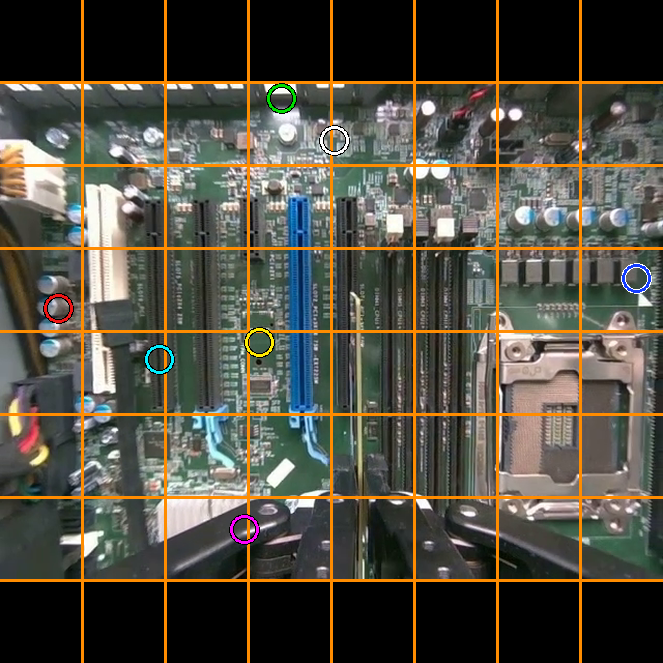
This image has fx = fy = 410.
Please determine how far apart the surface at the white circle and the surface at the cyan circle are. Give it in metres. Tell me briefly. 0.123 m
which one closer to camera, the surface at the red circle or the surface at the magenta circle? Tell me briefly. The surface at the magenta circle, I think.
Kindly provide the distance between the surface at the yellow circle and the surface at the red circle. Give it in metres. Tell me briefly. ~0.088 m
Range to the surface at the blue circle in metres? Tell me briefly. About 0.174 m from the camera.
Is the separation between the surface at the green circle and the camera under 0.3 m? yes
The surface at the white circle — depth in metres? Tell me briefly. It's roughly 0.179 m from the lens.
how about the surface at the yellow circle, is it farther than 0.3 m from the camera no
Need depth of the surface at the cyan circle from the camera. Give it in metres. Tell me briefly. 0.178 m or so.
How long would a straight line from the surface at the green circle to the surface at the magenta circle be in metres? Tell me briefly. Close to 0.168 m.
